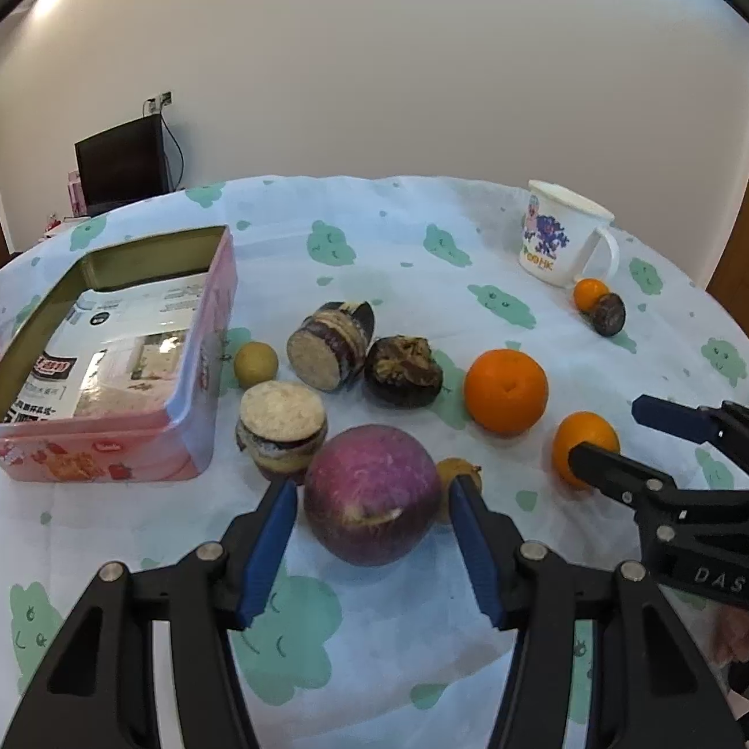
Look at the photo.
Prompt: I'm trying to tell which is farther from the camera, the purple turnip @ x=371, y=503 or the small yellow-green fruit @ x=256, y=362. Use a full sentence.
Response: When the purple turnip @ x=371, y=503 and the small yellow-green fruit @ x=256, y=362 are compared by camera distance, the farther is the small yellow-green fruit.

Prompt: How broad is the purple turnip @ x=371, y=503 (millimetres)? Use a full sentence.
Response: The estimated width of the purple turnip @ x=371, y=503 is 46mm.

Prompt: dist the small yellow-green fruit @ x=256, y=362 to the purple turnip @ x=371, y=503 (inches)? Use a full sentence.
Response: A straight line from the small yellow-green fruit @ x=256, y=362 to the purple turnip @ x=371, y=503 would be 4.4in long.

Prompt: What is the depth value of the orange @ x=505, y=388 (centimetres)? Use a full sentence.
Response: The depth of the orange @ x=505, y=388 is 16.5cm.

